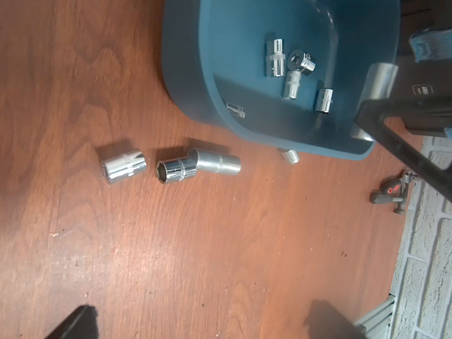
For a viewer looking at a mirror reflection of this photo, which item sits on the right-hand side, the short socket @ (123, 166) or the longer socket @ (219, 163)?
=> the short socket
Once the picture is given a quarter turn to the left, is the short socket @ (123, 166) positioned higher or lower than the longer socket @ (219, 163)?
=> lower
